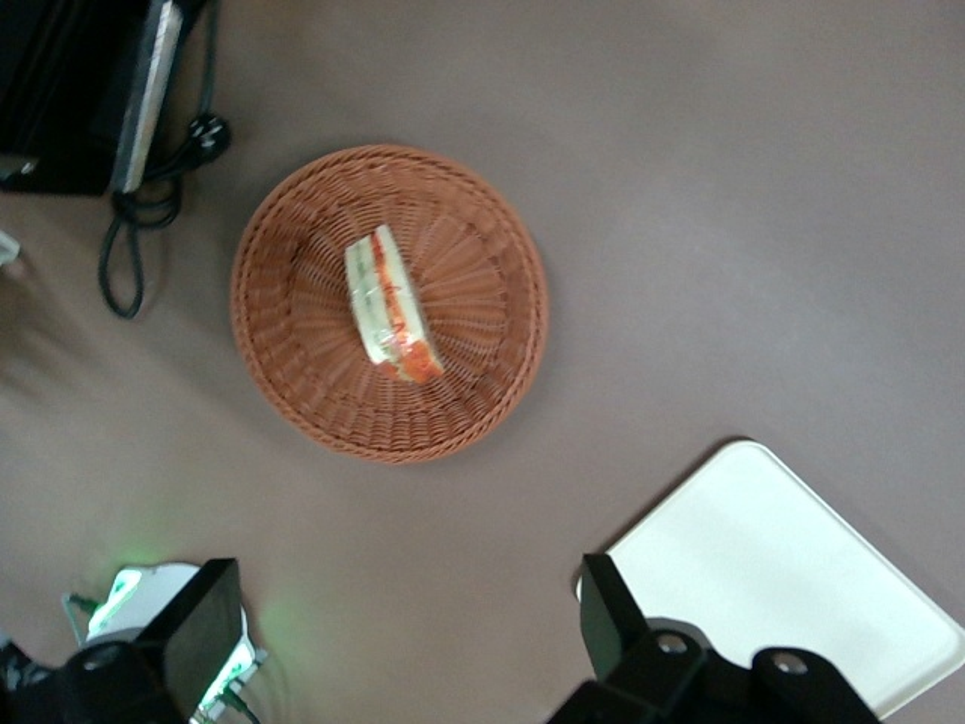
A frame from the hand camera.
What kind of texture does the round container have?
It has a woven wicker texture.
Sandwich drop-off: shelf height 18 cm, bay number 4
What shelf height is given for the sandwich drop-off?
The shelf height given is 18 cm.
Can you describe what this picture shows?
It shows a sandwich in a round reddish-brown wicker basket on a greyish-brown surface, with a white board at the lower right, a black object with a cable at the upper left, and black gripper parts along the bottom edge.
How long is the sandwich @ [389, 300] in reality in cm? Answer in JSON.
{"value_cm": 14.1}
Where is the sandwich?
The sandwich is in the round wicker basket.
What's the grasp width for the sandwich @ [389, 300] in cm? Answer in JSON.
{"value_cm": 5.5}
